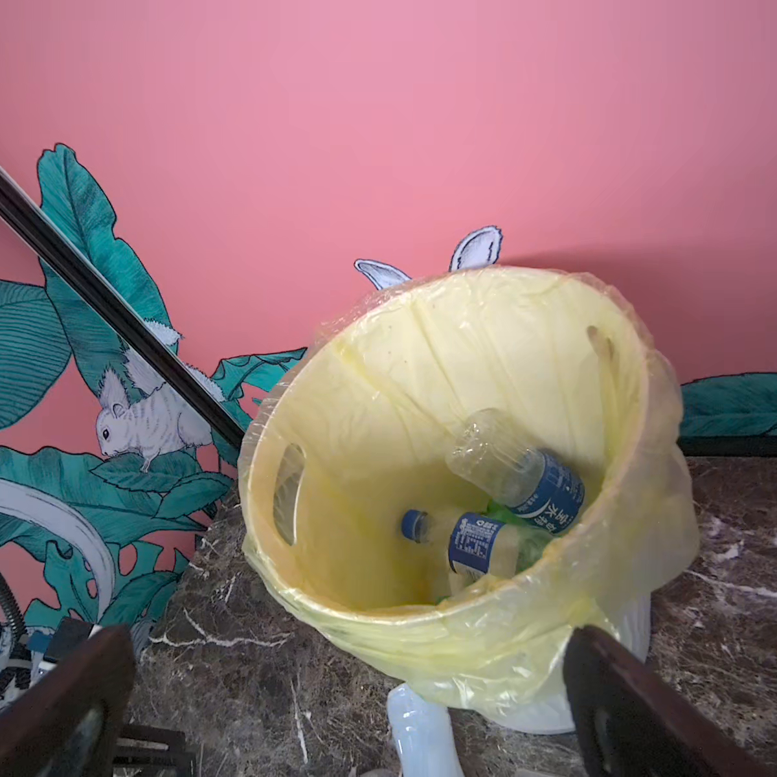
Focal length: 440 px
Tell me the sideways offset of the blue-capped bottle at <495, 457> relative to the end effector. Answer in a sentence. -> I need to move sideways to line up with the blue-capped bottle at <495, 457>, and the move is 0.135m right.
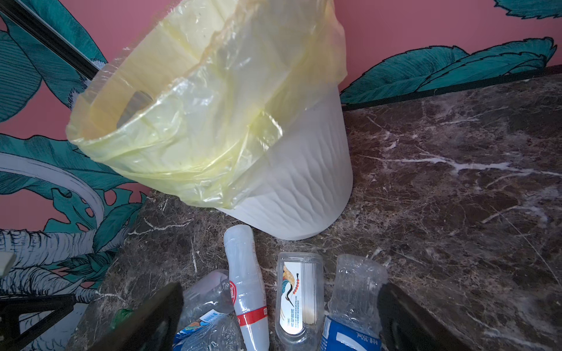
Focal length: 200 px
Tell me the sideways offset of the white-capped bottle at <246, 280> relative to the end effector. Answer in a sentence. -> I need to move sideways to line up with the white-capped bottle at <246, 280>, and the move is 0.051m left.
